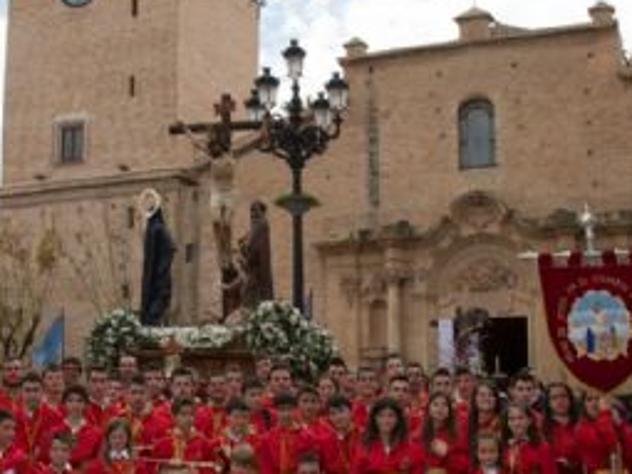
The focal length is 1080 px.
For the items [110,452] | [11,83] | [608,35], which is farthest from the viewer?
[11,83]

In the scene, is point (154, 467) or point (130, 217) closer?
point (154, 467)

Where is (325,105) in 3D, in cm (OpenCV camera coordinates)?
(14, -198, 1637)

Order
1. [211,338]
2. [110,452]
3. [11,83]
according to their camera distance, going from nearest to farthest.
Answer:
[110,452] → [211,338] → [11,83]

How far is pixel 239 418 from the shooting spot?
29.3 feet

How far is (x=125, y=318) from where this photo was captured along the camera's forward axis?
16.1m

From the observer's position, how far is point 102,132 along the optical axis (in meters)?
34.4

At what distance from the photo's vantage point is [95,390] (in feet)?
34.0

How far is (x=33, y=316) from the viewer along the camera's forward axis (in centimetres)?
3395

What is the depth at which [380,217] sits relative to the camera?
3089 cm

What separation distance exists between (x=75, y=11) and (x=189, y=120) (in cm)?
553

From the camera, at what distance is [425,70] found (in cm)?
3121

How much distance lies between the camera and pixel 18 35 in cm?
3605

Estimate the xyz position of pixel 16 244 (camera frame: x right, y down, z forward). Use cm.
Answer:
(-966, 24, 3443)

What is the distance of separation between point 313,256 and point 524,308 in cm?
616

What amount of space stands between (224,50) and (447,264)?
12.1 m

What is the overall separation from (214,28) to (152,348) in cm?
2229

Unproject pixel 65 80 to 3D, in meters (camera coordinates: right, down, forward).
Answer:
(-8.16, -5.09, 35.03)

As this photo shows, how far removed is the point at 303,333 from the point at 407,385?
565 cm

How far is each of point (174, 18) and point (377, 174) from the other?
845 cm

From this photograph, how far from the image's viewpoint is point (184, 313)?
32634 millimetres

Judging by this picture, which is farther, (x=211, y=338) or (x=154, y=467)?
(x=211, y=338)

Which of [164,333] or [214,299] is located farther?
[214,299]
